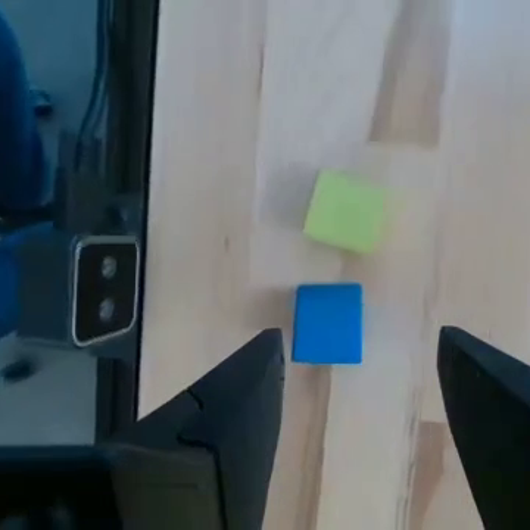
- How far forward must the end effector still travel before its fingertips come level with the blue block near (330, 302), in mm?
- 97 millimeters
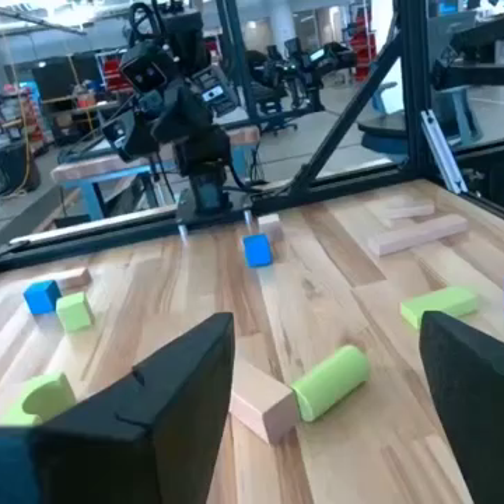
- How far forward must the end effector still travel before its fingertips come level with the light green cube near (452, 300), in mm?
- 268 millimeters
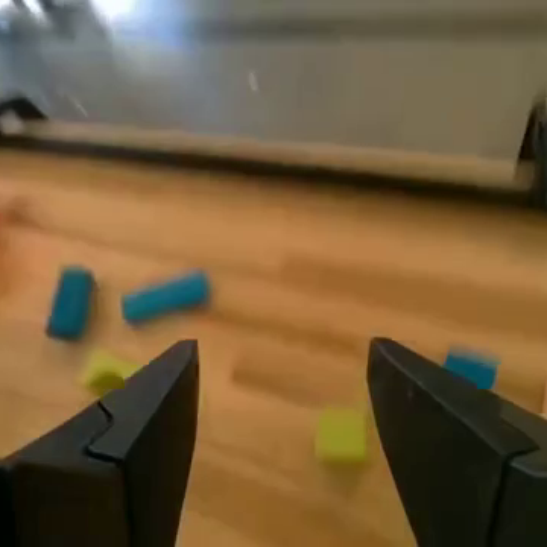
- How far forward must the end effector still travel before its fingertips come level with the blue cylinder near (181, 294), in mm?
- 283 millimeters
